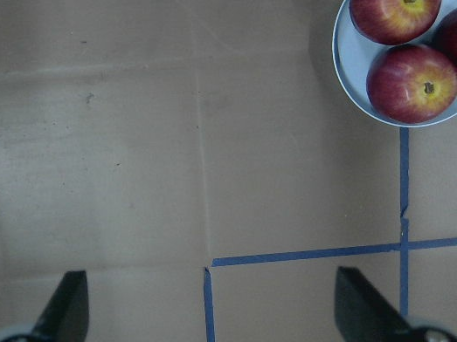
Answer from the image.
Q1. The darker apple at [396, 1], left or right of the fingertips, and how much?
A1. 0.184m right

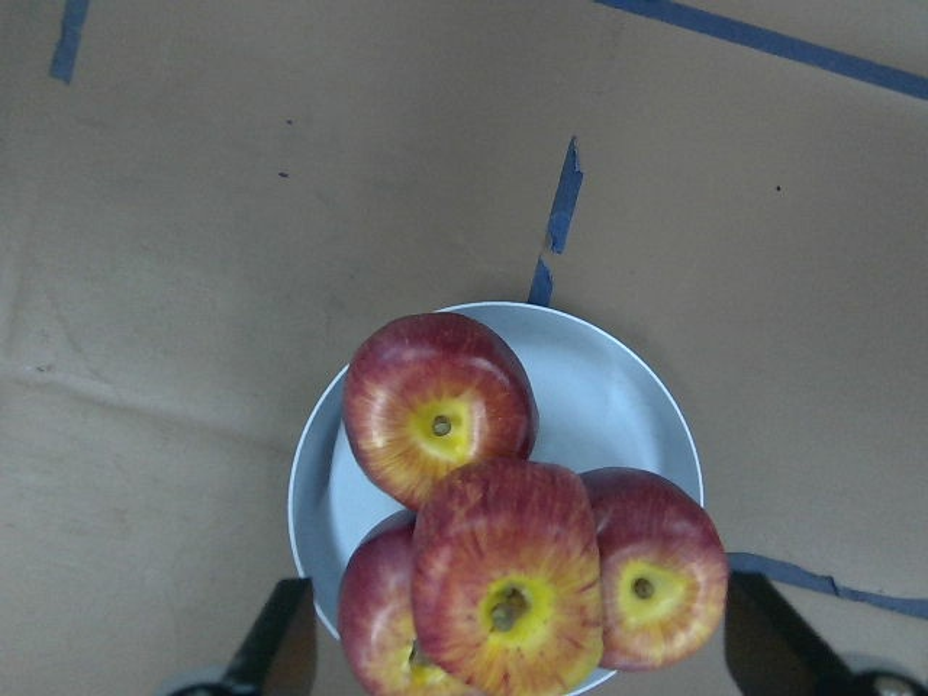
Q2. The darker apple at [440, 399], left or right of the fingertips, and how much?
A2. 0.022m left

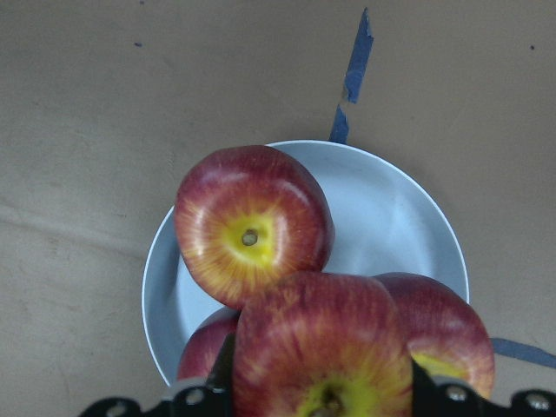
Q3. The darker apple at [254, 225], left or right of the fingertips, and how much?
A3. 0.023m left

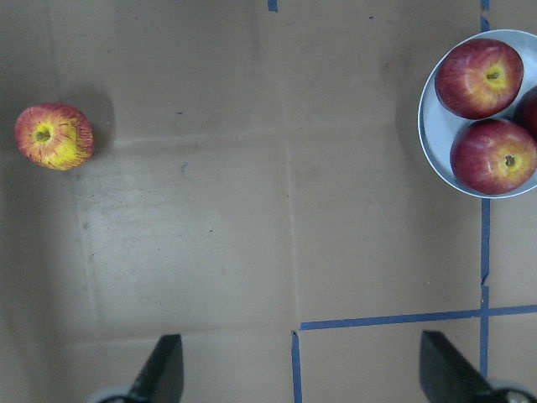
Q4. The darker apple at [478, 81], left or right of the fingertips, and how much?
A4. 0.185m right

